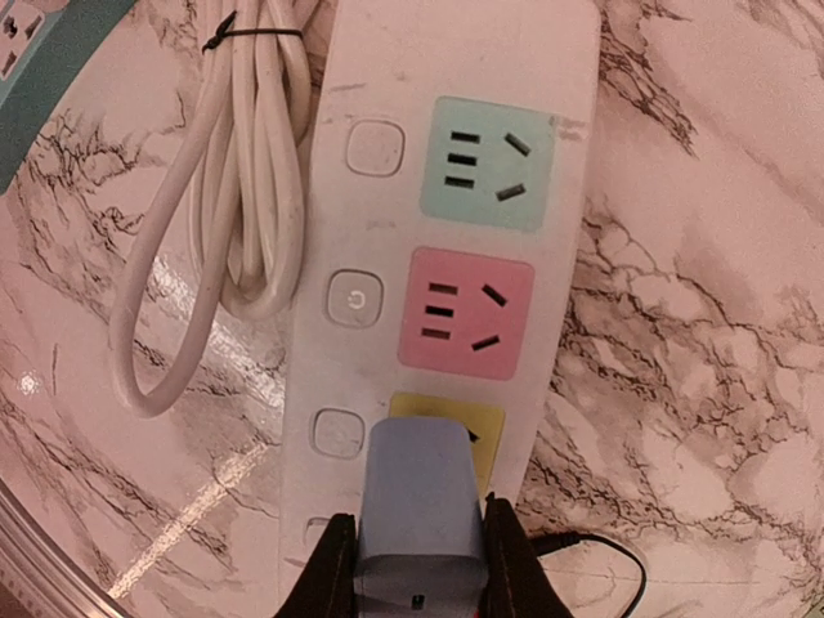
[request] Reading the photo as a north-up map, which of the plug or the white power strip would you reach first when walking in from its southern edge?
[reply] the plug
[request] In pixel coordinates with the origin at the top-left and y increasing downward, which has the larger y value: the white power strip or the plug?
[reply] the plug
